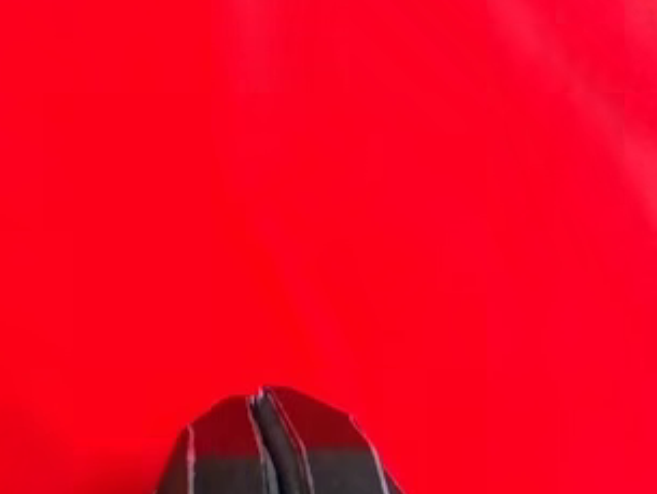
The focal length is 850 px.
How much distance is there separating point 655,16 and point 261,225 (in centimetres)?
11.6

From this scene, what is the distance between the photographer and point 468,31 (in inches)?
6.88

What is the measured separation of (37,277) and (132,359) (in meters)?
0.02

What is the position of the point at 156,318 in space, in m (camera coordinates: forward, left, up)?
(0.111, 0.023, -0.010)

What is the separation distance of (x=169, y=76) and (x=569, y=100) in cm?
7.6

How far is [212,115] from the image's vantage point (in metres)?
0.13

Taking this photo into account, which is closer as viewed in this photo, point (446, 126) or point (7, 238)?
point (7, 238)

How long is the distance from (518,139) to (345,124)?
1.23 inches

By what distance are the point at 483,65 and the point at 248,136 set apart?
2.27 inches

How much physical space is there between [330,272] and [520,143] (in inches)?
2.02

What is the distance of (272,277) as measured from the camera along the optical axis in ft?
0.40

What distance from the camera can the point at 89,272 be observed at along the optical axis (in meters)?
0.11

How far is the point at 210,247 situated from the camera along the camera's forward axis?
120mm

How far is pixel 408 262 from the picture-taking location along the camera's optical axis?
0.13 metres

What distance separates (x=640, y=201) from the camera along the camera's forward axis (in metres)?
0.16

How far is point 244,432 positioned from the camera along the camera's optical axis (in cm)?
7.6

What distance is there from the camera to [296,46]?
160mm

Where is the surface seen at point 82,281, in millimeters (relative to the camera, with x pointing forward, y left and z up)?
(110, 33, -5)

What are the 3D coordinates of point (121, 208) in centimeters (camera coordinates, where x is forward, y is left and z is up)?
(11.8, 2.9, 0.5)
